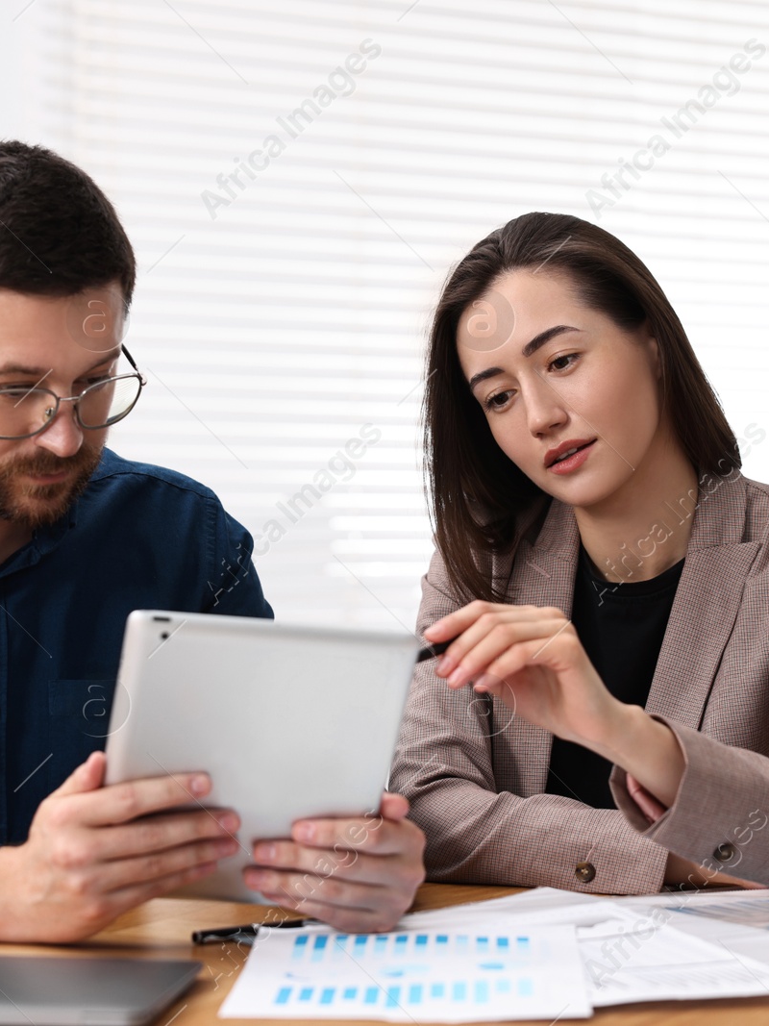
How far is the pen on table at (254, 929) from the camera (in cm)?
106.4
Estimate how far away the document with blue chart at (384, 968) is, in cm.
93.1
